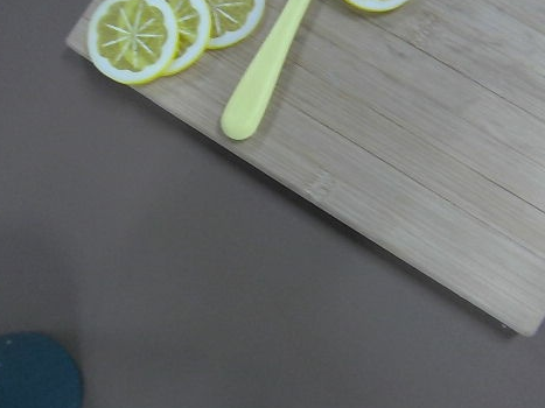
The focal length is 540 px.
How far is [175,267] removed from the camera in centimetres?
33.7

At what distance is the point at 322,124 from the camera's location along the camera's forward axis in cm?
31.6

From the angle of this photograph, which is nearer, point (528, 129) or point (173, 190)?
point (528, 129)

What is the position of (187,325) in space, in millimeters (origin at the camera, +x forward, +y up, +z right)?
(334, -75, -52)

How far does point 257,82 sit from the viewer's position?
0.315 meters

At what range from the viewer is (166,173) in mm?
343

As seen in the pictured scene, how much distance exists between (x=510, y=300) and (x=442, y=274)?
1.53 inches

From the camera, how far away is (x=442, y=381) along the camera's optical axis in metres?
0.314

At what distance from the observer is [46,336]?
1.122ft

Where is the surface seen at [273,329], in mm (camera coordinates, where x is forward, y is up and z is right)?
(328, -76, 1)

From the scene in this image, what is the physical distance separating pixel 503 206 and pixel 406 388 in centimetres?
11.9

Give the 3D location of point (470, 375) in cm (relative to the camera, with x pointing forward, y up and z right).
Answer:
(31.3, -10.0, 11.5)

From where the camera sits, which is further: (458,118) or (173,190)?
(173,190)

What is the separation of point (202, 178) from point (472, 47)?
0.180 meters

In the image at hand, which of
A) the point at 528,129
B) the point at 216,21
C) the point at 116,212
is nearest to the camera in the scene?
the point at 528,129

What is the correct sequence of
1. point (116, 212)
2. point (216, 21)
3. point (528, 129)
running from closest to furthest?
point (528, 129), point (216, 21), point (116, 212)

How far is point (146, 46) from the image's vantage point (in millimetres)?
323

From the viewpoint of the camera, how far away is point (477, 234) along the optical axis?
30.2 cm

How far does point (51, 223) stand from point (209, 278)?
0.355ft

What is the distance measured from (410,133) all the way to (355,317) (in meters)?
0.114

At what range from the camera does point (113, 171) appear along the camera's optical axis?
1.137 ft

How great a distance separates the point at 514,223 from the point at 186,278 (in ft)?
0.641

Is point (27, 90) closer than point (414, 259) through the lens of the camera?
No
